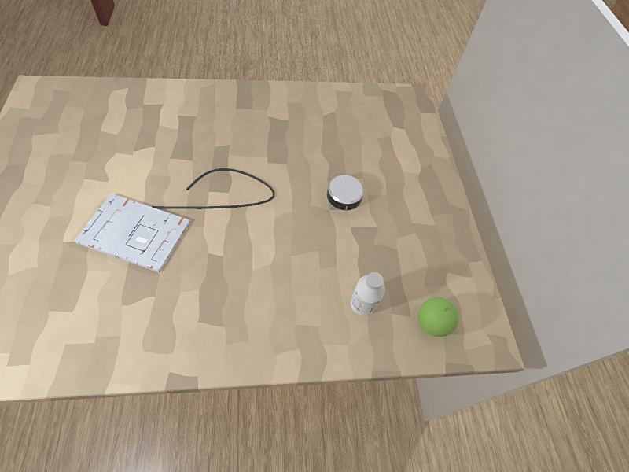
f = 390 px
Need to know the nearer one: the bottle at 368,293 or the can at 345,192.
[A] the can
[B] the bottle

B

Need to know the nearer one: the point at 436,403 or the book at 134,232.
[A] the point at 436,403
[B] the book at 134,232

B

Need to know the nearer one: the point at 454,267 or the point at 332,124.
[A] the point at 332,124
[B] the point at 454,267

B

